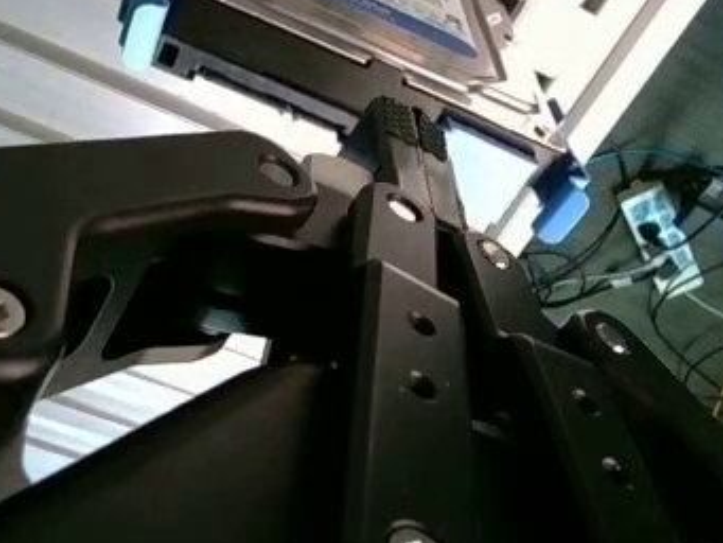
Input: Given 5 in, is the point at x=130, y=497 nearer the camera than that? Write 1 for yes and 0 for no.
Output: 1
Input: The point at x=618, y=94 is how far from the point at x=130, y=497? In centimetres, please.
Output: About 33.7 cm
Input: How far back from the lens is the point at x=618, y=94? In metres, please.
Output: About 0.365 m
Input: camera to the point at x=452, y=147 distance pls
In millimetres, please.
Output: About 199 mm
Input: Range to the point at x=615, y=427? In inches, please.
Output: About 3.7 in
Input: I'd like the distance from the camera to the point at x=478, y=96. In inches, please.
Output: About 8.2 in
